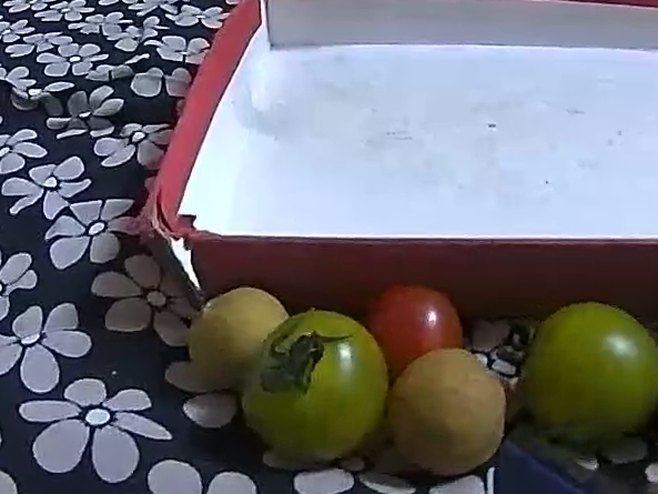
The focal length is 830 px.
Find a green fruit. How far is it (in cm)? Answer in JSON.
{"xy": [313, 391], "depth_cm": 17.3}
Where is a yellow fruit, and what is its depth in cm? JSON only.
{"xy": [448, 405], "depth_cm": 17.0}
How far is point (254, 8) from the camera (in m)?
0.34
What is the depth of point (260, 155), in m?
0.30
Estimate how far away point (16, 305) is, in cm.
24.5
